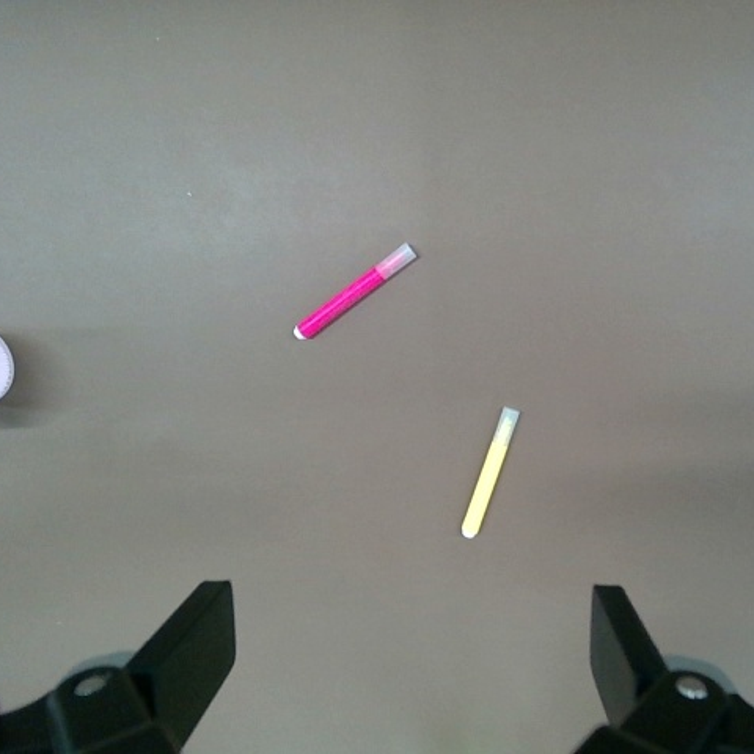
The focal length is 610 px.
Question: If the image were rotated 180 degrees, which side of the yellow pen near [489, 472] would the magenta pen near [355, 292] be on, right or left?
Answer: Right.

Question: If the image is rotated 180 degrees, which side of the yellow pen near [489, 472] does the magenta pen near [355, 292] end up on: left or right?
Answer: Right.

